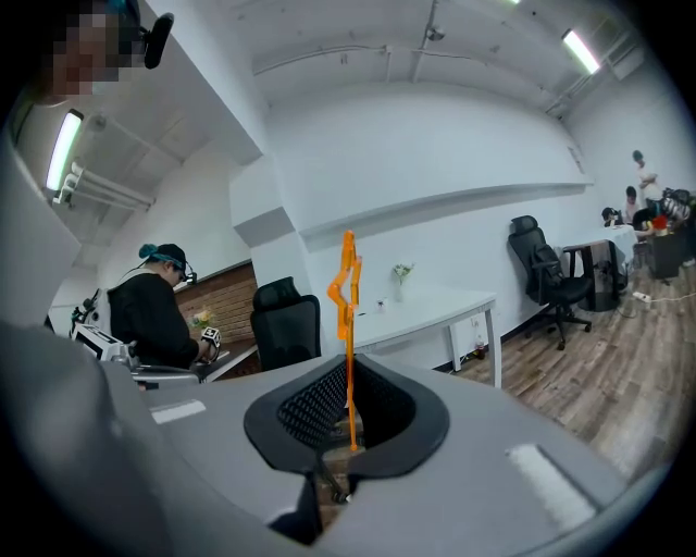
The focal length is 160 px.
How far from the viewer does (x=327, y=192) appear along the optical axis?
3.831 ft

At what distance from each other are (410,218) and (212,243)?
1785 millimetres

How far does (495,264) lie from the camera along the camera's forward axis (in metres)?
1.22

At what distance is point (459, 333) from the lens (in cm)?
121.6

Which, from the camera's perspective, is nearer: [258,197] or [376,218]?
[258,197]

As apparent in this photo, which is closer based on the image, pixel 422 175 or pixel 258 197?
pixel 258 197

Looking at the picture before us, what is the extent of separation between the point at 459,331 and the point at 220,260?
85.79 inches

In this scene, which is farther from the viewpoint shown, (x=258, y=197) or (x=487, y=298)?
(x=258, y=197)

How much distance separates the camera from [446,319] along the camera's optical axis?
683 mm

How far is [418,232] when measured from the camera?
1.27m

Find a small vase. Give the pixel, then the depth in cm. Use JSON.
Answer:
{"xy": [402, 275], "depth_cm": 119.9}

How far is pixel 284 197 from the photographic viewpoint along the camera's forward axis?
1076 millimetres

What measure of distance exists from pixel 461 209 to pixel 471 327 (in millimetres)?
1064

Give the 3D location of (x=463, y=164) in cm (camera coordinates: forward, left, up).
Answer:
(111.3, -101.2, 97.9)

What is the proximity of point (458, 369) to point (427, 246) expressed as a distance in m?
1.11

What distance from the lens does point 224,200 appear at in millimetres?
1256

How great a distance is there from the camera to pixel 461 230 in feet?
4.11

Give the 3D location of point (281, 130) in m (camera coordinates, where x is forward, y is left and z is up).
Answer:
(1.204, 0.657, 1.402)
